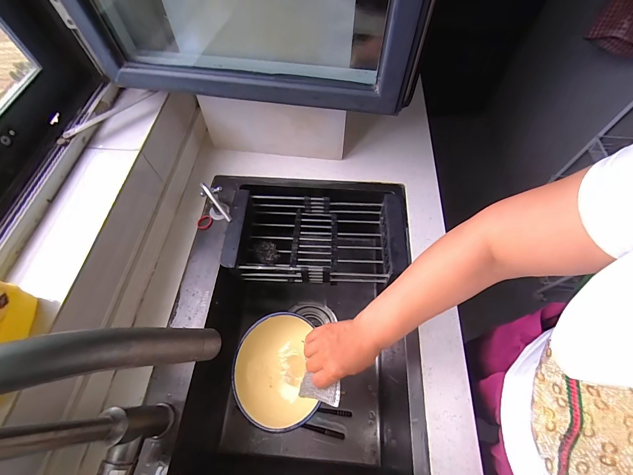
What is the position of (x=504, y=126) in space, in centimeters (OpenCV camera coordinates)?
(107.1, -63.4, 168.4)

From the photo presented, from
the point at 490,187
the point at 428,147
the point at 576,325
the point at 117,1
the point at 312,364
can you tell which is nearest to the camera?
the point at 576,325

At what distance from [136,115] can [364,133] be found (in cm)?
51.4

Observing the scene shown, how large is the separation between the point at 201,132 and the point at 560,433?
83.1cm

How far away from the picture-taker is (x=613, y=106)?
1520 millimetres

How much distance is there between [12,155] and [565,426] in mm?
815

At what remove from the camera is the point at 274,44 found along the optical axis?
0.558 m

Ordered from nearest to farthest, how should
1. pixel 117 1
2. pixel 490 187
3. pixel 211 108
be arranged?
pixel 117 1 → pixel 211 108 → pixel 490 187

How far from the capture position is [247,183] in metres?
0.706

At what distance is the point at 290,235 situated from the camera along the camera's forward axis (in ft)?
2.393

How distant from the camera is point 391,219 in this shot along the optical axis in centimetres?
65.6

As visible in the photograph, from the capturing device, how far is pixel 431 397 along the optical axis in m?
0.479

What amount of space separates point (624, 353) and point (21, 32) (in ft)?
2.992

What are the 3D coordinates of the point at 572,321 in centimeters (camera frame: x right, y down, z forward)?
(21.4, 7.1, 24.8)

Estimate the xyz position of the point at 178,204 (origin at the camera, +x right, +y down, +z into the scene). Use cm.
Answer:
(-32.0, -7.7, 69.0)

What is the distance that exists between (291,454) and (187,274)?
1.397 ft

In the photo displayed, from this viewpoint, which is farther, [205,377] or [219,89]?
[205,377]

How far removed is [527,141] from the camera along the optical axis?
1.723 meters

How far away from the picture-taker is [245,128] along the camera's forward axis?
69.6 centimetres

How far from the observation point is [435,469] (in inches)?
17.14

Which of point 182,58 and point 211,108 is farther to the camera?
point 211,108

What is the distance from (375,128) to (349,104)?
246 millimetres
